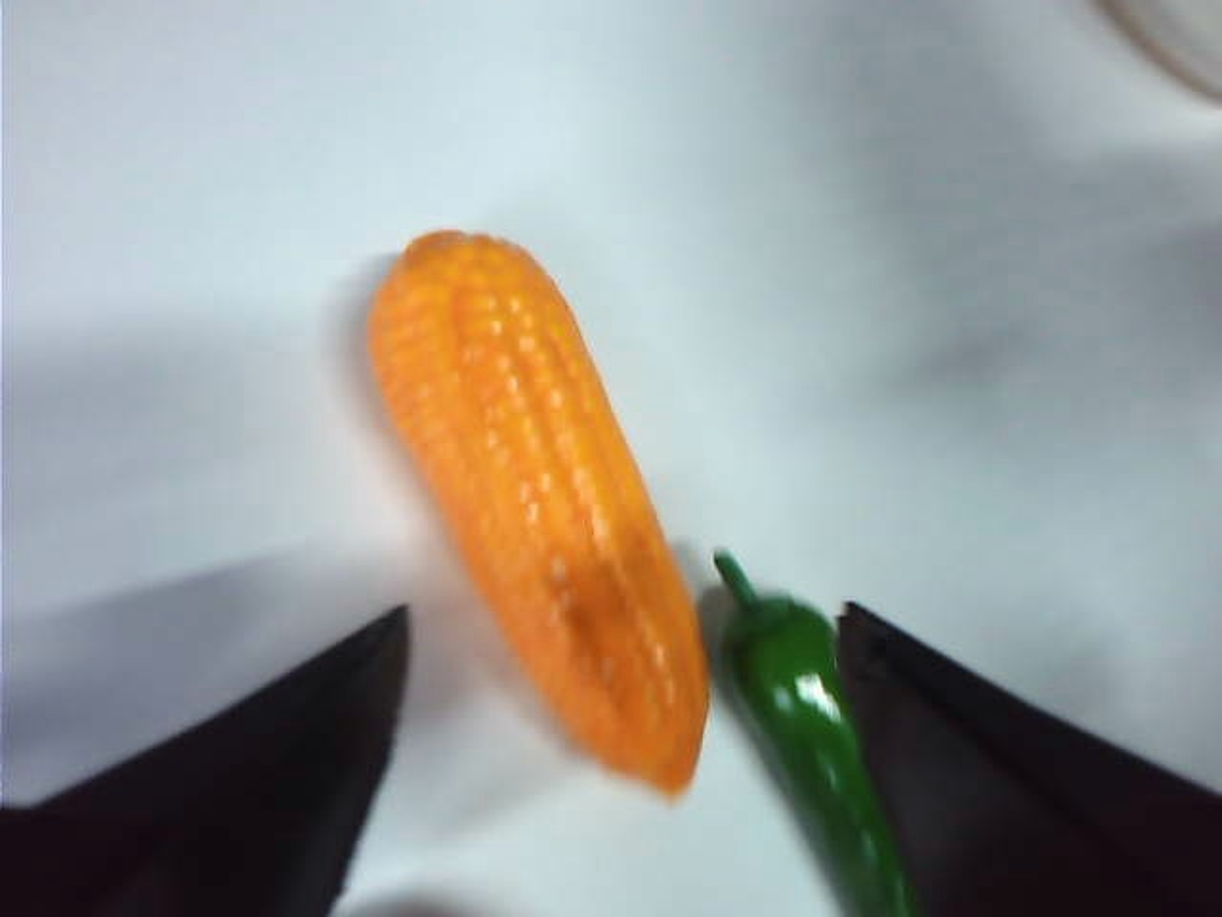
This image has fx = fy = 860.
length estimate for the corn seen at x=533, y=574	0.142 m
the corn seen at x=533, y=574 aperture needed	0.046 m
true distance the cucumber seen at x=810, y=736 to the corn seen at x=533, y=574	0.079 m
